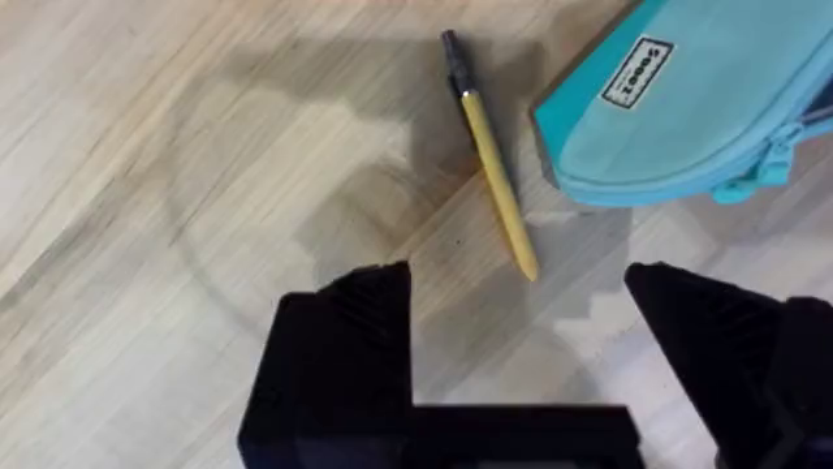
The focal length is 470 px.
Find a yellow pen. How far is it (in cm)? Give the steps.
Pixel: (495, 170)
Edge pixels: (445, 30), (530, 279)
Span in the image = sqrt((530 - 445)^2 + (279 - 30)^2) = 263 px
True span: about 14.6 cm
Distance from the camera = focal length * true span / span in the image = 470 * 14.6 / 263 = 26.1 cm
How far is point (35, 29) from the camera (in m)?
0.243
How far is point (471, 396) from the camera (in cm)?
30.3
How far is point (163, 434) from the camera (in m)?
0.298
